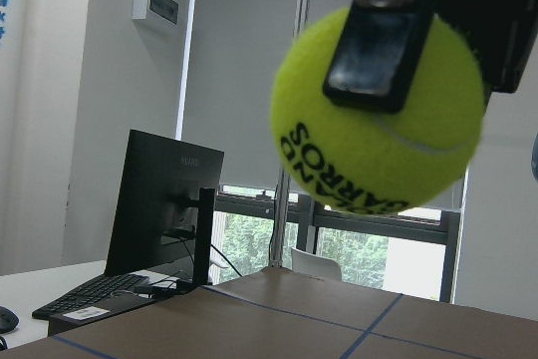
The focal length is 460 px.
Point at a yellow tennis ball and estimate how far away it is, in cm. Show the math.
Position in the image: (361, 162)
Edges: (271, 104), (480, 122)
Size in pixels = √((480 - 271)² + (122 - 104)²) = 210 px
Actual size ≈ 5.9 cm
Distance = focal length × actual size / size in pixels = 460 × 5.9 / 210 = 12.9 cm
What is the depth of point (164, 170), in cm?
110.6
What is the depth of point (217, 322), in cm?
85.7
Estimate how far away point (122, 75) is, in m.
2.456
